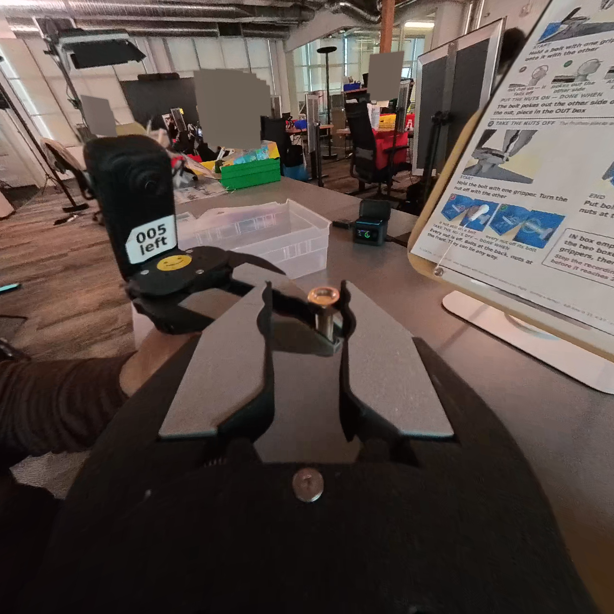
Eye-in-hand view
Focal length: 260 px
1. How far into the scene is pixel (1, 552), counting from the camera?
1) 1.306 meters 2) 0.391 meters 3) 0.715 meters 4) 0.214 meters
4)
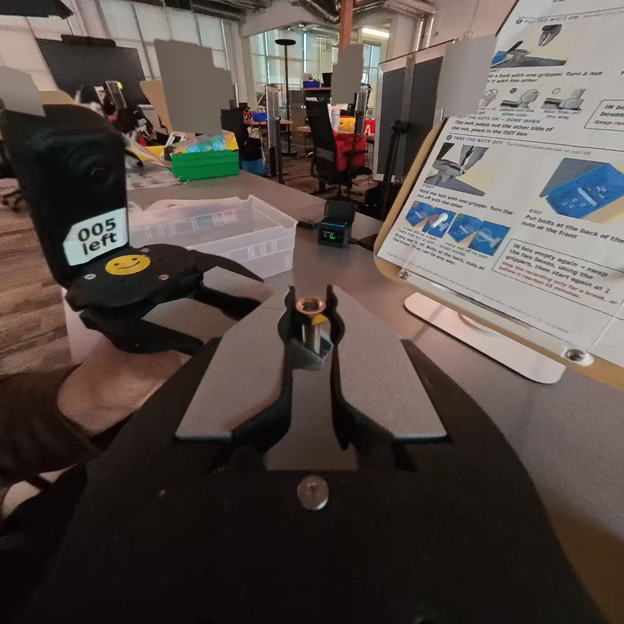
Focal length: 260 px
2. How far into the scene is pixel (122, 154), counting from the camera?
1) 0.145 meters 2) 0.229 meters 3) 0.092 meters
1)
